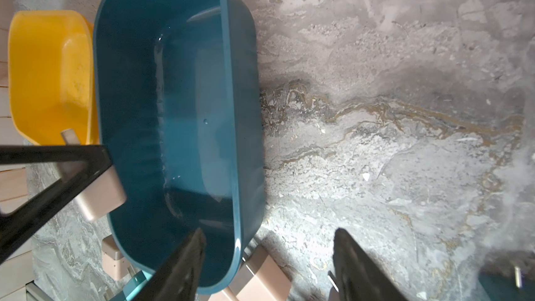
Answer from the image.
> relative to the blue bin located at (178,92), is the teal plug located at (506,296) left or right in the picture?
Right
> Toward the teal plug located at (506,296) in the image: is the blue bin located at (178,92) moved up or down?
Down
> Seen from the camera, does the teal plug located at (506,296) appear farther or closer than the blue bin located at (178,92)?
Closer
